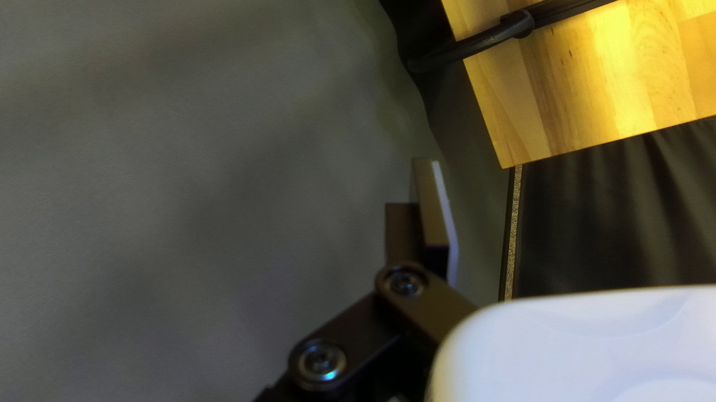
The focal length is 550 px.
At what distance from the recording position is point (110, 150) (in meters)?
0.304

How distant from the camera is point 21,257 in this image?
0.826 ft

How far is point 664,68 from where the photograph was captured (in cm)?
51.6

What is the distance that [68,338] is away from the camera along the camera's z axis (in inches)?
10.16

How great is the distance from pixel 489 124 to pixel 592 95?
10.8 centimetres

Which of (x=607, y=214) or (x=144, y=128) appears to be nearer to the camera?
(x=144, y=128)

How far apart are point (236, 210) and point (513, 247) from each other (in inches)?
15.37

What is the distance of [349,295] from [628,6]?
372 millimetres

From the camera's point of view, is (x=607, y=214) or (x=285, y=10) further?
(x=607, y=214)

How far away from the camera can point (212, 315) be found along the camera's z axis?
32.6 cm

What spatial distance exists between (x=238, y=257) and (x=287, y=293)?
0.046m

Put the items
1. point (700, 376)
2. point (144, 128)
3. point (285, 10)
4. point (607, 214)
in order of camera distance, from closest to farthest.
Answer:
point (700, 376) → point (144, 128) → point (285, 10) → point (607, 214)

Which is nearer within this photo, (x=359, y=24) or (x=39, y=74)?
(x=39, y=74)

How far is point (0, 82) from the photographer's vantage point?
0.267 m

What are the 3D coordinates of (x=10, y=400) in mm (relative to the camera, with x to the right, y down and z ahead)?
(-144, 83, 233)

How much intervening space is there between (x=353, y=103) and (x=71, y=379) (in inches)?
13.81

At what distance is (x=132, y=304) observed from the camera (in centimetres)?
28.8

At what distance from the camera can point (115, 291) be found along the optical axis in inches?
11.13

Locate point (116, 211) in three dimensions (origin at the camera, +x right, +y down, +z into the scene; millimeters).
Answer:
(-130, 5, 296)

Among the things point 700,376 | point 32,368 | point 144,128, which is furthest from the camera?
point 144,128

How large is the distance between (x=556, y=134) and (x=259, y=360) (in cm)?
40.0

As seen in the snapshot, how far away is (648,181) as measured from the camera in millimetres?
635

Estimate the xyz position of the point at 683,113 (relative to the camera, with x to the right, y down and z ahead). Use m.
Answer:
(0.324, -0.087, 0.531)
